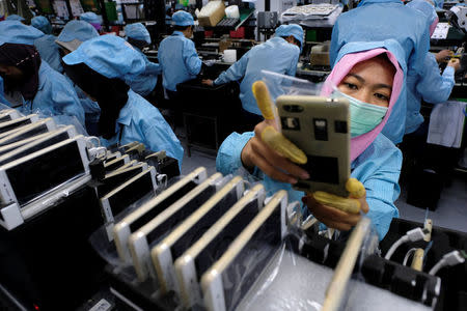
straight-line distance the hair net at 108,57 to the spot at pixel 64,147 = 545 millimeters
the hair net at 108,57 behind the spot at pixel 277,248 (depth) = 634 millimeters
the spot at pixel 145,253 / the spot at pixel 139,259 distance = 10 millimeters
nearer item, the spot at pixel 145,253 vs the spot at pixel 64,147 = the spot at pixel 145,253
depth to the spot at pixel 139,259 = 440 millimeters
